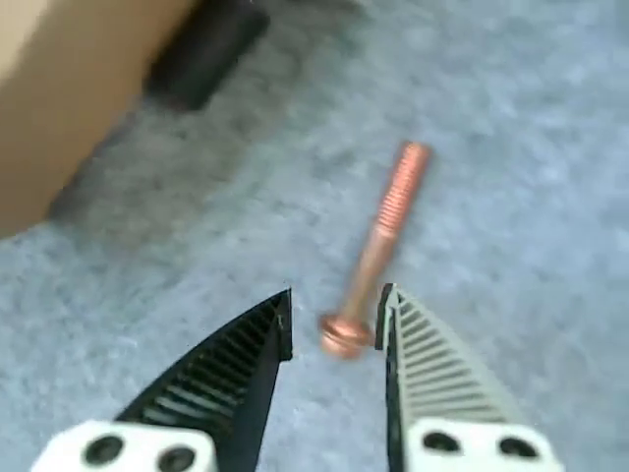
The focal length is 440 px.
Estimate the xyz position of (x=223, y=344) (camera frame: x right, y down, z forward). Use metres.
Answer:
(-0.021, 0.026, 0.104)

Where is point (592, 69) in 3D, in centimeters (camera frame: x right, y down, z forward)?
(8.0, -4.8, 12.8)

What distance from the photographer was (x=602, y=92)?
0.13 metres

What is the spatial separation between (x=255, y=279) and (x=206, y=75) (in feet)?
0.23

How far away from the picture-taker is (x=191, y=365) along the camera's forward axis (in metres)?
0.10

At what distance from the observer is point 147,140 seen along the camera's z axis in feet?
0.48

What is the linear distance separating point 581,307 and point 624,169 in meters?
0.05

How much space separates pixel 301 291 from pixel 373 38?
8.6 cm

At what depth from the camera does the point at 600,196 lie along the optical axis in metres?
0.14

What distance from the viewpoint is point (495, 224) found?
5.72 inches

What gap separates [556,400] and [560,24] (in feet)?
0.42

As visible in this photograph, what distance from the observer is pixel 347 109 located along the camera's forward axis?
0.451 feet

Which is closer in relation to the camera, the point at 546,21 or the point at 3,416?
the point at 546,21

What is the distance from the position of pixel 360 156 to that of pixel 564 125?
6.2 cm

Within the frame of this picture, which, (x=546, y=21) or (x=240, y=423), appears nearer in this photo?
(x=240, y=423)

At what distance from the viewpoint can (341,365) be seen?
16.7 centimetres

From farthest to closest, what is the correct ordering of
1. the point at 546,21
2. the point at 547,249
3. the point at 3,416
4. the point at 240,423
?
the point at 3,416 → the point at 547,249 → the point at 546,21 → the point at 240,423

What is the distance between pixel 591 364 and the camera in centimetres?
15.8

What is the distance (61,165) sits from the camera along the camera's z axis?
13.2 cm

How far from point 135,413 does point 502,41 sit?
0.13 metres

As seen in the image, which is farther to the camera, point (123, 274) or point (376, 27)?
point (123, 274)

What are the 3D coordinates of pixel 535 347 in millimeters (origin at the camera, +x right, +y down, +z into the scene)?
(78, 40, 158)

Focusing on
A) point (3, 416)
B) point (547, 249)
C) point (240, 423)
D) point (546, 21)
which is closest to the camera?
point (240, 423)
